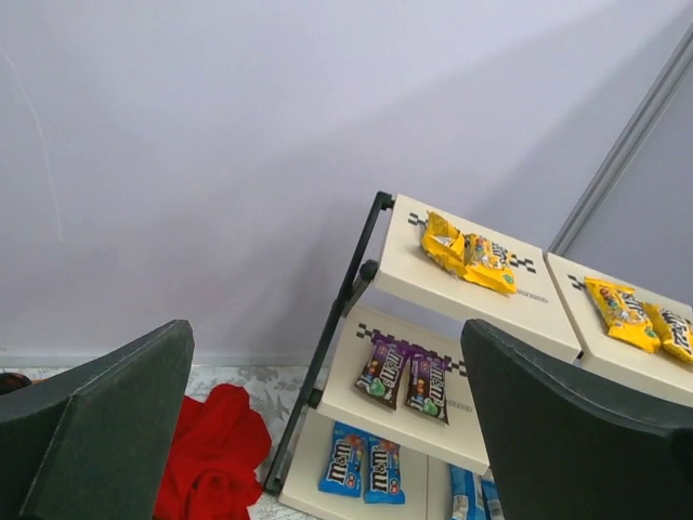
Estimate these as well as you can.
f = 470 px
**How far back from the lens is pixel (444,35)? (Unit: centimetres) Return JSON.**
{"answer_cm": 69.8}

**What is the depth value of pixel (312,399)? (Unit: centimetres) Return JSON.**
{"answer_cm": 59.1}

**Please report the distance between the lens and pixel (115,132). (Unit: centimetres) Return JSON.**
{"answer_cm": 61.9}

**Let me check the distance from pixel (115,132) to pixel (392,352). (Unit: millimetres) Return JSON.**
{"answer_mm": 492}

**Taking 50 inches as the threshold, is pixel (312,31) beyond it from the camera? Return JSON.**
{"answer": false}

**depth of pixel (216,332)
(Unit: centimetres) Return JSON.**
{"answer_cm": 87.4}

